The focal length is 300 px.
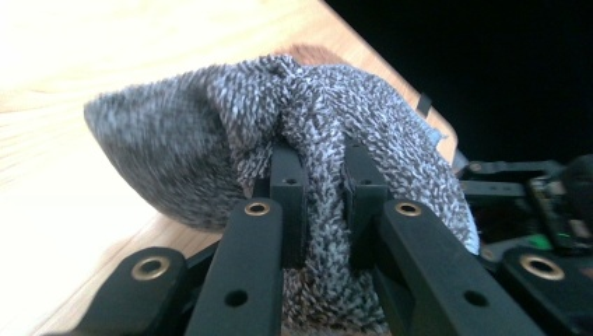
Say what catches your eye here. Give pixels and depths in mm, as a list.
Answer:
- small hat (280,133): 104 mm

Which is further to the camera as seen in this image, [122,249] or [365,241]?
[122,249]

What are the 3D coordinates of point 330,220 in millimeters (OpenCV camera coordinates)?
(10, 15, 88)

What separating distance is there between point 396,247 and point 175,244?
0.167 meters

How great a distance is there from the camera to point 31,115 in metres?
0.189

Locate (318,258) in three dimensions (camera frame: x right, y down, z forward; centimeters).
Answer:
(0.6, 2.6, 8.6)

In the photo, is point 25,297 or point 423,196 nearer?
point 423,196

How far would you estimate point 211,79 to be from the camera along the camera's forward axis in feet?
0.343

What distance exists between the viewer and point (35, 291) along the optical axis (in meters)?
0.154

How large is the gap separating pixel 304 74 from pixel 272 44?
10.34 inches

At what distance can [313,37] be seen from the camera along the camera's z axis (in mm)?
394

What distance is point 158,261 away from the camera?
0.063 meters

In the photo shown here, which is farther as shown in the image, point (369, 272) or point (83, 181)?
point (83, 181)

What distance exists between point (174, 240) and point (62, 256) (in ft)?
0.192

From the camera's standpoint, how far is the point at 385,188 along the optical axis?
8.2 cm

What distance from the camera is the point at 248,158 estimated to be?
106mm

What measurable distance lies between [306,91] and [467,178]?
0.168 meters

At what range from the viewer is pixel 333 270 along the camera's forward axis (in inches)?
3.36
